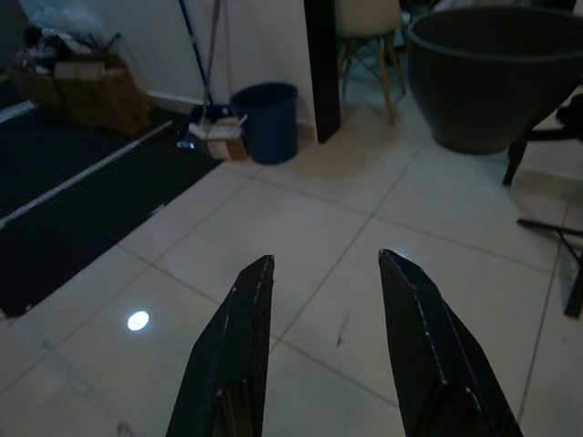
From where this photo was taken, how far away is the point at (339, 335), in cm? 90.1 centimeters
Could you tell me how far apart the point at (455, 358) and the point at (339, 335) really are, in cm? 87.5 centimeters
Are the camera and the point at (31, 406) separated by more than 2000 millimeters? no
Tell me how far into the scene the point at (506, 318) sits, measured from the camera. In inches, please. 34.8 inches
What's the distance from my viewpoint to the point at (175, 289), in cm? 106.6 centimeters
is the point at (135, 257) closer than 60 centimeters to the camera no
